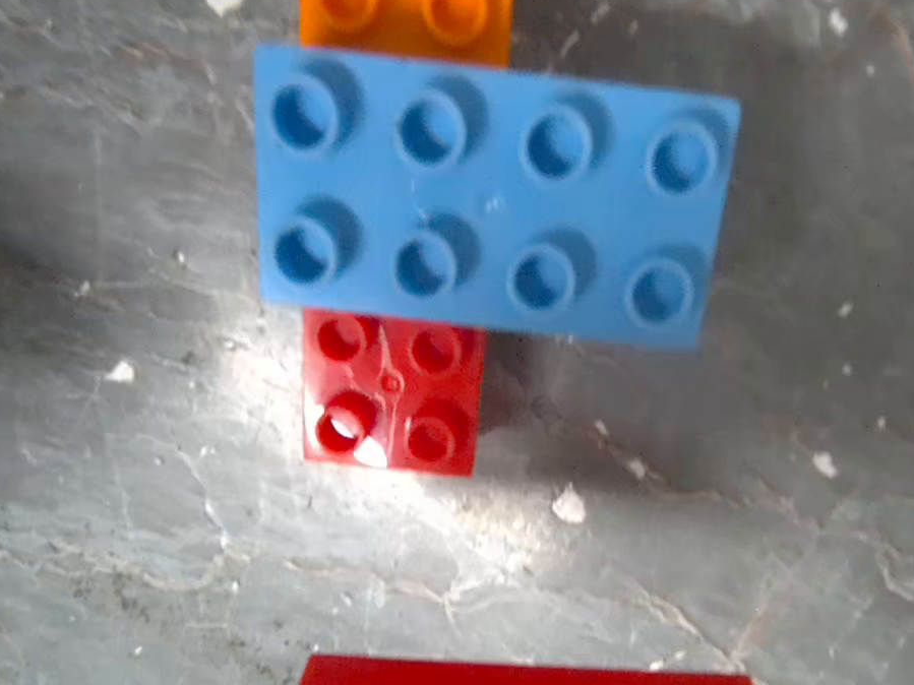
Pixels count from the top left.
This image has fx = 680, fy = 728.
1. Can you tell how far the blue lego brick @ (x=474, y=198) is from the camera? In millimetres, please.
Somewhere near 93 millimetres.
